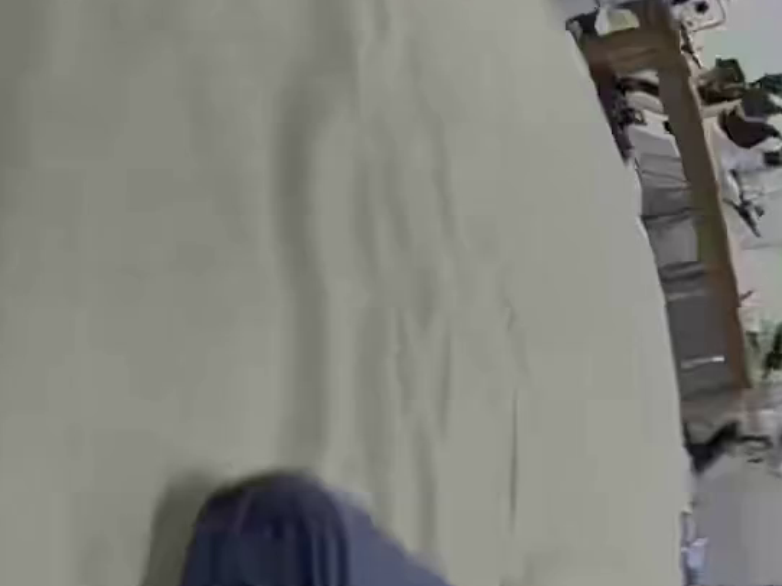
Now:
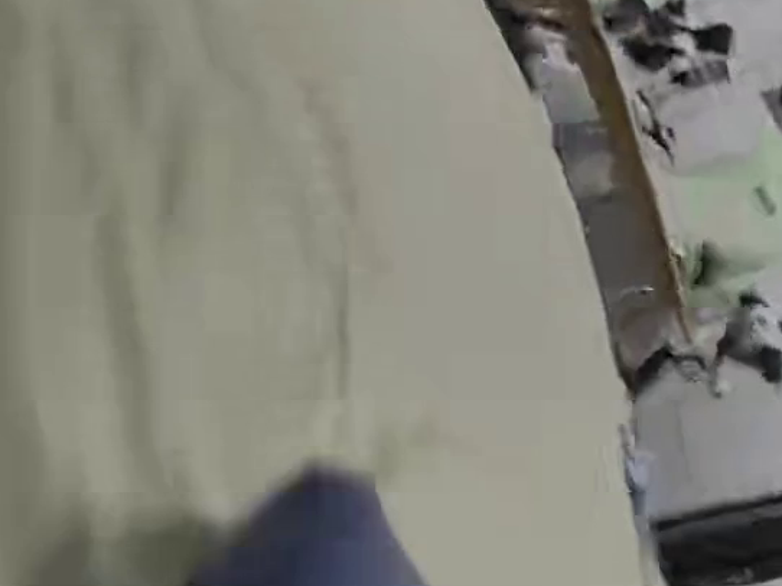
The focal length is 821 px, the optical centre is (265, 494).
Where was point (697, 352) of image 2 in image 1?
[763, 434]
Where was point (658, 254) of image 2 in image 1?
[732, 330]
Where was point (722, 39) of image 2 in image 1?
out of view
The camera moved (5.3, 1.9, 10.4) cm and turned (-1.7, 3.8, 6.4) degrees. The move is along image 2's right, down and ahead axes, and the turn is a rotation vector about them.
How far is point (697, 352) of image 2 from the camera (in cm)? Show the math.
Same point in image 1: (763, 434)
Lens distortion: too large to triangulate
Depth by eye ≈ 385.8 cm
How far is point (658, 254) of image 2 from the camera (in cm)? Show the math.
Same point in image 1: (732, 330)
Lens distortion: too large to triangulate
Depth by eye ≈ 208.7 cm
